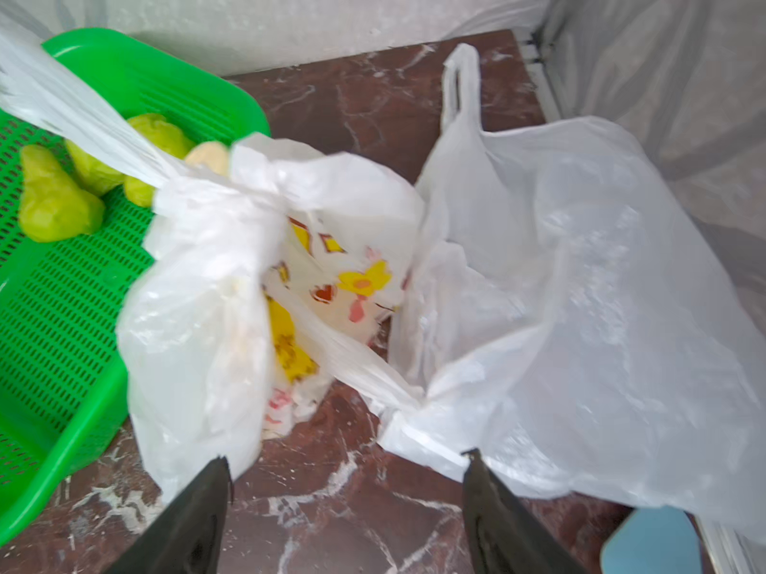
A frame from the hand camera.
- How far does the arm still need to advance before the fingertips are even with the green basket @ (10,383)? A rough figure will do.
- 18 cm.
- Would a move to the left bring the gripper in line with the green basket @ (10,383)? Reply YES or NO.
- YES.
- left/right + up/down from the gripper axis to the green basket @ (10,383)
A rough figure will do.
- 33 cm to the left / 13 cm down.
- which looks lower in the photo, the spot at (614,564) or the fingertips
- The spot at (614,564).
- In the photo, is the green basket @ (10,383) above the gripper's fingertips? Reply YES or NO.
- YES.
